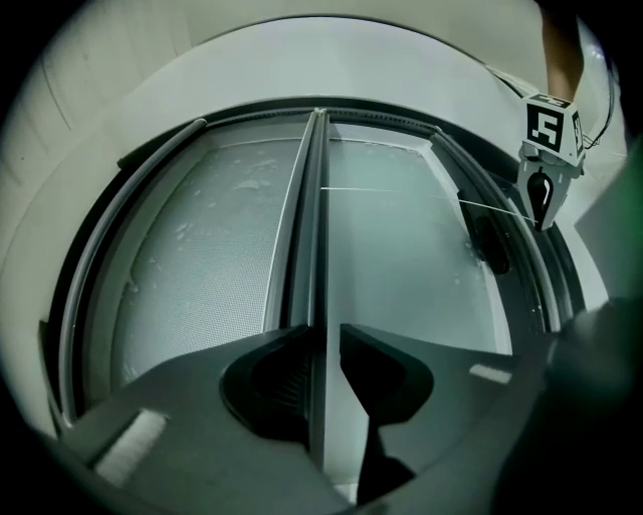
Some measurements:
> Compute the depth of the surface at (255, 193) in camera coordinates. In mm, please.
around 279 mm
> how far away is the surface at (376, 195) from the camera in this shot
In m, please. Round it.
around 0.29 m
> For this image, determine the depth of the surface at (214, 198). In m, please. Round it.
around 0.27 m
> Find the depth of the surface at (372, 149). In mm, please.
around 390 mm
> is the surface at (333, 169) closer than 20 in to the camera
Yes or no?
yes
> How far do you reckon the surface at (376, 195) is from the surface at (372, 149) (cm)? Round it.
around 22 cm
